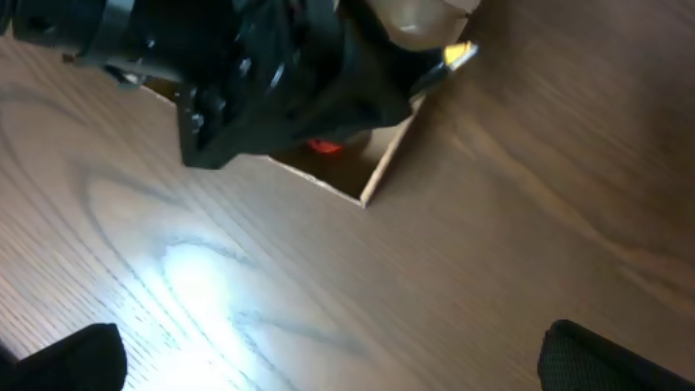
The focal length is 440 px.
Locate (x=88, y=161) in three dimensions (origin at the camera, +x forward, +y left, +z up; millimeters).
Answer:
(376, 229, 30)

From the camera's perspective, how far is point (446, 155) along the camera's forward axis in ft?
1.199

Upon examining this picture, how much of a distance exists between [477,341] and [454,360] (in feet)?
0.079

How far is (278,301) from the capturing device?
0.364m

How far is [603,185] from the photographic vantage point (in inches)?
14.15

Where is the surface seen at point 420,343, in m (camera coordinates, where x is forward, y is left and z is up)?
(0.358, -0.059, -0.120)

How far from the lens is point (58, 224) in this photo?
1.229 feet

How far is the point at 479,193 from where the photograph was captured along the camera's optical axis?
1.190 ft

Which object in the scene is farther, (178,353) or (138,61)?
(178,353)

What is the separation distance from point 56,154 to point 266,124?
331 mm

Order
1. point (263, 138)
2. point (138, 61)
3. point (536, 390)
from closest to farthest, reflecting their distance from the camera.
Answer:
point (138, 61), point (263, 138), point (536, 390)

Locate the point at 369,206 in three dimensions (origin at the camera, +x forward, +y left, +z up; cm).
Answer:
(36.5, -1.8, -1.0)

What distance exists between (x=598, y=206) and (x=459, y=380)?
0.179 metres

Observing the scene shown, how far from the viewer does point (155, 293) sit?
1.208ft

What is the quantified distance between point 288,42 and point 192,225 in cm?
28.0

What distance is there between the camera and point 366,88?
0.541 feet

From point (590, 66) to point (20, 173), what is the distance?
0.500 meters

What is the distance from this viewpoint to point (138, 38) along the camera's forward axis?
127 millimetres

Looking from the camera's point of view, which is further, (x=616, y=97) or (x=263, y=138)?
(x=616, y=97)

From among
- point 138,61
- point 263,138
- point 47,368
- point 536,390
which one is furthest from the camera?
point 536,390

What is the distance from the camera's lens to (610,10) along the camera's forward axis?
1.204ft

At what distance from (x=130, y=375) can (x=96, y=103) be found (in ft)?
0.788

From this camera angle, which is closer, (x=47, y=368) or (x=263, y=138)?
(x=47, y=368)
